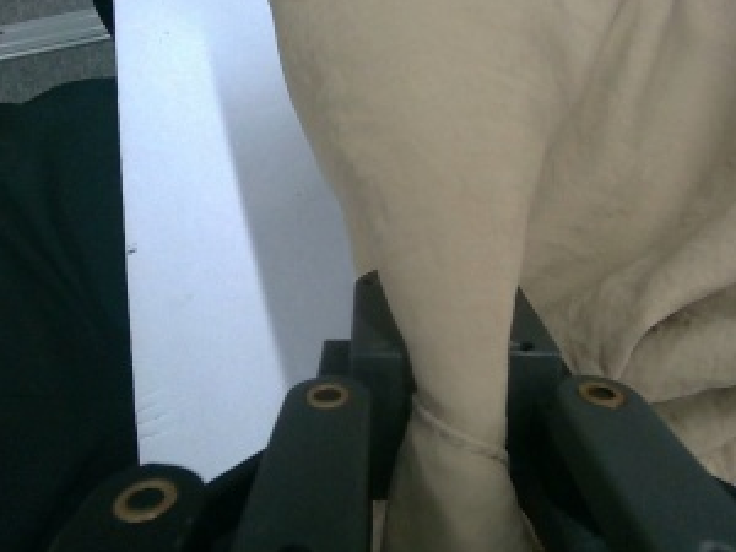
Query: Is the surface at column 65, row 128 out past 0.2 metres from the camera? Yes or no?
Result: yes
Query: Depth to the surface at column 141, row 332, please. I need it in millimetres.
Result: The camera is 148 millimetres from the surface at column 141, row 332.
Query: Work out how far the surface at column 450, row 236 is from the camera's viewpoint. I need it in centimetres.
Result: It's roughly 7.8 centimetres from the lens.
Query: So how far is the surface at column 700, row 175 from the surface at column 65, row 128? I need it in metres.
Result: I'd say 0.294 metres.
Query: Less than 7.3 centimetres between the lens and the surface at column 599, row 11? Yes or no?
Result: no
